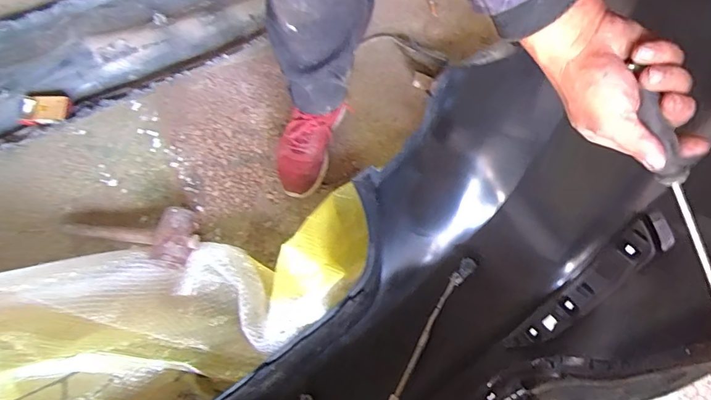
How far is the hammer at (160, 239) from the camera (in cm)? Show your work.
Opposite edges: (65, 225), (185, 264)
Actual size parallel to the image plane: about 25.5 cm
Apparent size = sqrt((185 - 65)^2 + (264 - 225)^2) = 126 px
Focal length: about 420 px
Depth = focal length * actual size / apparent size = 420 * 25.5 / 126 = 85.0 cm
